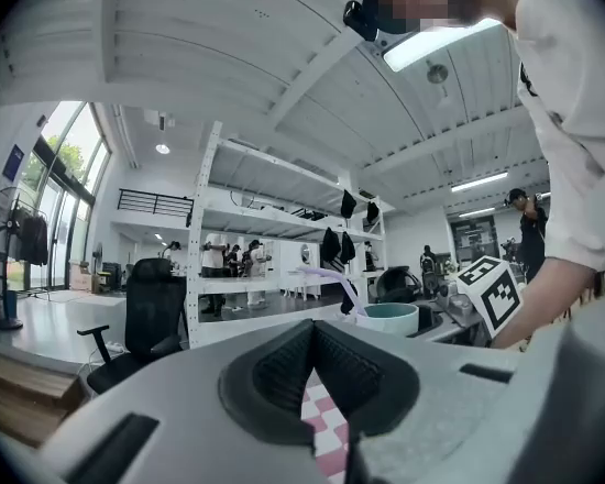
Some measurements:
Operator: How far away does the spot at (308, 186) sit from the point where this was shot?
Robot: 1.44m.
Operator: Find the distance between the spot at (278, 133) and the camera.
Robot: 1.75m.
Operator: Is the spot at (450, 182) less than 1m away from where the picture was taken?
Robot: No.
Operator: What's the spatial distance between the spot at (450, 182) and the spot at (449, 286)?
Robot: 4.44m.
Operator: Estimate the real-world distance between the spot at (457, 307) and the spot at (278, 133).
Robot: 2.16m.
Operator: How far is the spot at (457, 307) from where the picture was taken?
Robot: 0.16m.
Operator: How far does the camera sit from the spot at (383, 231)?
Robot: 1.90m.
